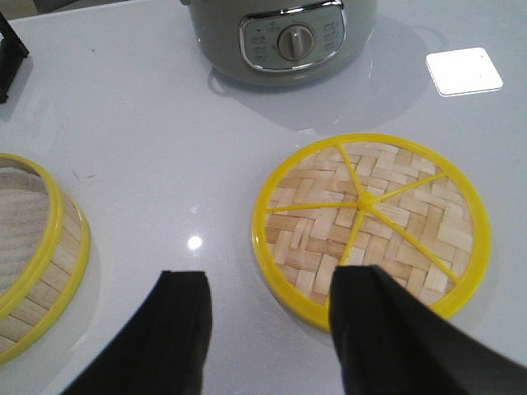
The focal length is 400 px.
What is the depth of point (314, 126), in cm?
49.8
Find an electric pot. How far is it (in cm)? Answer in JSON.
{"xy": [258, 41], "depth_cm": 45.8}
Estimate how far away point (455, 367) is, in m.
0.065
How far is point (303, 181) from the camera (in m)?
0.417
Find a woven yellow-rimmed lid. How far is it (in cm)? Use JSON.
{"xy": [356, 199], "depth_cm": 38.2}
